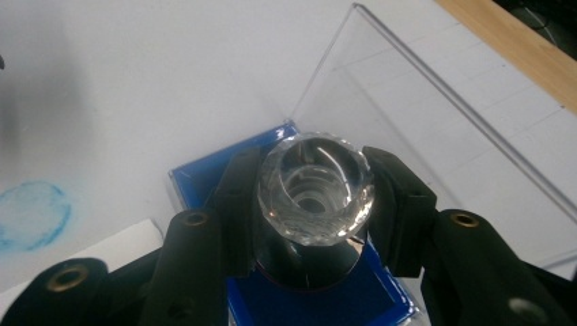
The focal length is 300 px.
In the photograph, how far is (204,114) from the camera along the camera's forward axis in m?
0.220

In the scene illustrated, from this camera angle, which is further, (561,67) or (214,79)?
(561,67)

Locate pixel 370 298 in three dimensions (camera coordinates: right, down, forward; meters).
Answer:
(0.043, 0.070, 0.152)

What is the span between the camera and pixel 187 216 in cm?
7.3

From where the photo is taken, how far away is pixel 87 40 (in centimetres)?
24.9

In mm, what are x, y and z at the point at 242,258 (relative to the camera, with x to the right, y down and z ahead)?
(-12, 26, 79)

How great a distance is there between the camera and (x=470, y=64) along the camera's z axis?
0.267m

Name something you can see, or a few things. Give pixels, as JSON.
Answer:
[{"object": "clear-handled stamp", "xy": [313, 197]}]

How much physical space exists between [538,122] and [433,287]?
0.804 ft

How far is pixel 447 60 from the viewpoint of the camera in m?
0.267

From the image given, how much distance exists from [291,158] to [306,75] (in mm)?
166

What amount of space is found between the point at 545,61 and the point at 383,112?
8.33 inches

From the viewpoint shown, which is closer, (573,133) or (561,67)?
(573,133)

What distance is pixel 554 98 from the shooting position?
27.5 cm

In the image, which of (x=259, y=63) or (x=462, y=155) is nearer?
(x=462, y=155)

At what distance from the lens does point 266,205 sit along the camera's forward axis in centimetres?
8.9

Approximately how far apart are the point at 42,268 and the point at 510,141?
1.068 feet

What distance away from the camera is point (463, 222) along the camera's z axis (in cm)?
7.2
